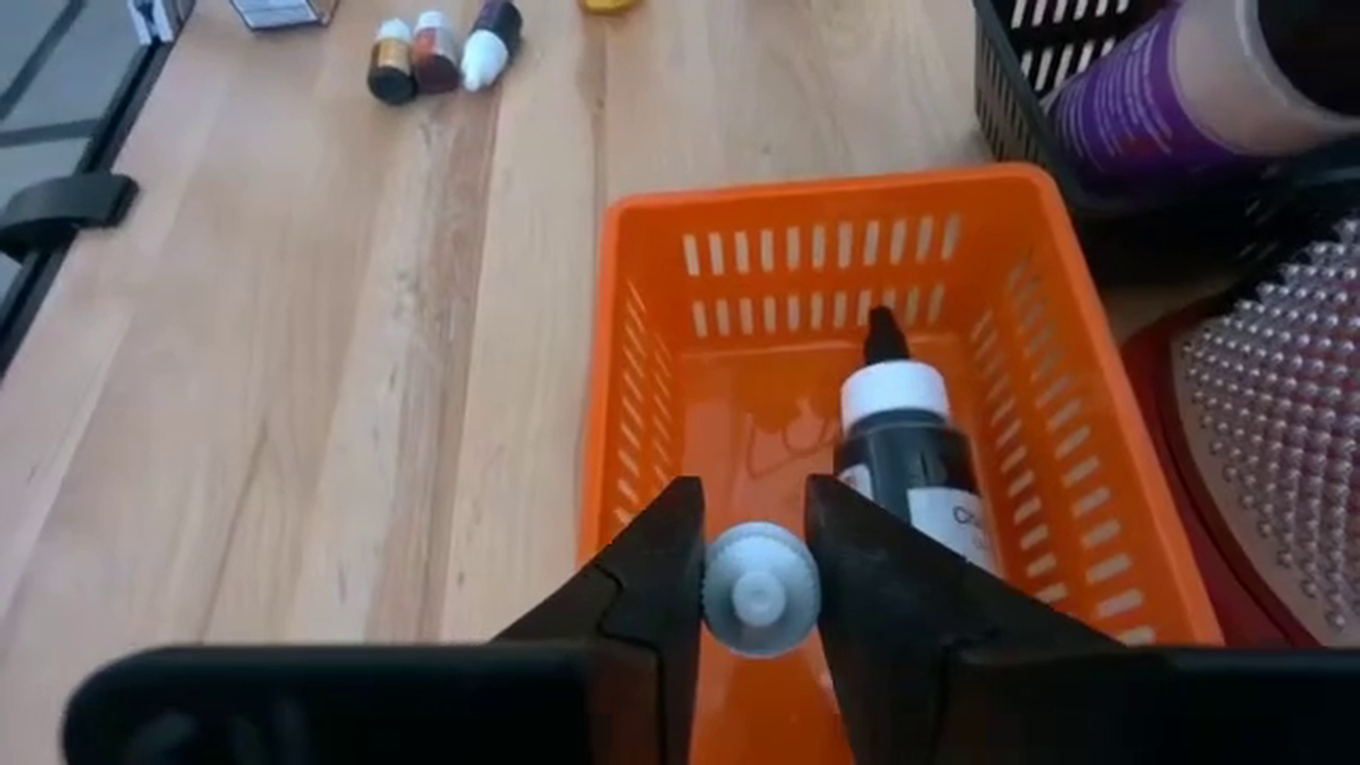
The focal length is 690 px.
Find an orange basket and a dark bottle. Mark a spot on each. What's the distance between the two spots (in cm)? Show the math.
Orange basket: pixel (638, 404), depth: about 17.5 cm
Dark bottle: pixel (910, 457), depth: about 15.7 cm
Offset across the image: about 6.4 cm
Depth offset = 17.5 - 15.7 = 1.8 cm
Distance = sqrt(offset across the image^2 + depth offset^2) = sqrt(6.4^2 + 1.8^2) = 6.6 cm
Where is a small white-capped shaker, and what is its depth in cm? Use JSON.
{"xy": [759, 591], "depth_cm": 8.7}
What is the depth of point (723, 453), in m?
0.20
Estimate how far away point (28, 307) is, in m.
0.27
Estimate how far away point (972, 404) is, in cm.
19.8
